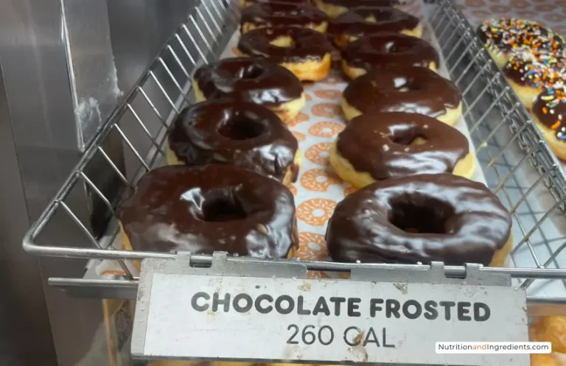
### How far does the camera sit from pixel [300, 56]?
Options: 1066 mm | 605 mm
605 mm

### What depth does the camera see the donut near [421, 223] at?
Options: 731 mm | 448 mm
448 mm

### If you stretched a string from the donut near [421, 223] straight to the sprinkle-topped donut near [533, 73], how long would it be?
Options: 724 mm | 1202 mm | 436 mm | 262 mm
262 mm

